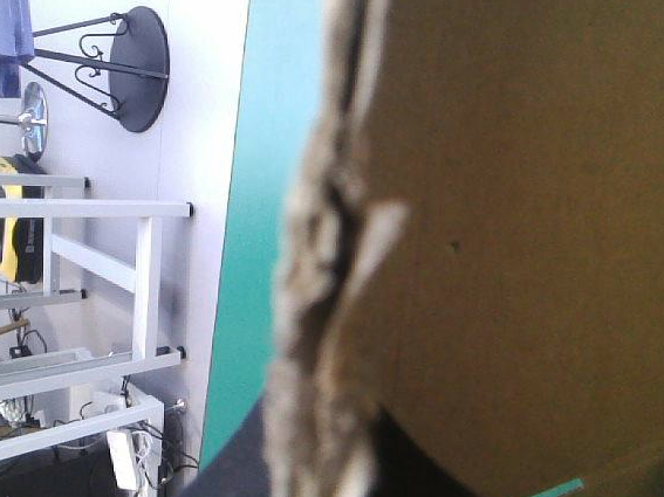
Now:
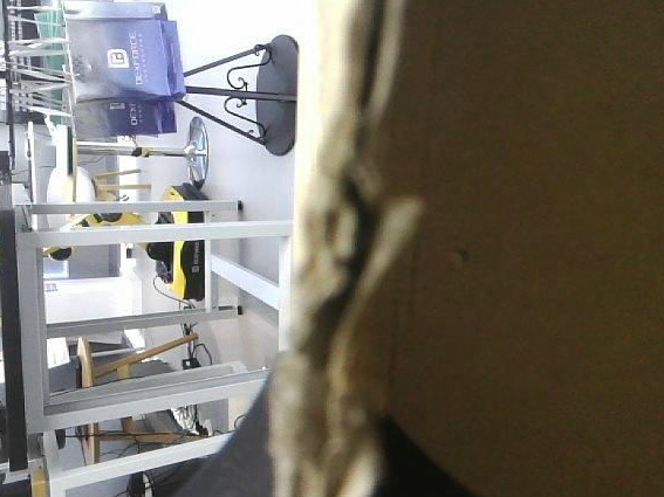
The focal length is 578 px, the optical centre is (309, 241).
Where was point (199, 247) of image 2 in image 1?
[36, 225]
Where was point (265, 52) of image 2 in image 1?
[122, 21]
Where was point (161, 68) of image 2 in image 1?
[6, 25]
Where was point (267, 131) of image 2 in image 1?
[122, 105]
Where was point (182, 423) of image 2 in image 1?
[7, 416]
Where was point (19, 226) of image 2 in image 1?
out of view
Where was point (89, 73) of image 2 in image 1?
out of view
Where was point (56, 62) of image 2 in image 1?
out of view
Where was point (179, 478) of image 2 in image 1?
[16, 473]
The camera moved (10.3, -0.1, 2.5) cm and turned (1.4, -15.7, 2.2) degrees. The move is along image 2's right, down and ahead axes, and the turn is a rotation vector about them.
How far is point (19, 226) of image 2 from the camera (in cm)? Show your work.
Same point in image 1: out of view, so can't triangulate
Estimated depth ≈ 230.0 cm
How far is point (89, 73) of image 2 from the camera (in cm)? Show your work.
Same point in image 1: out of view, so can't triangulate
Estimated depth ≈ 290.8 cm
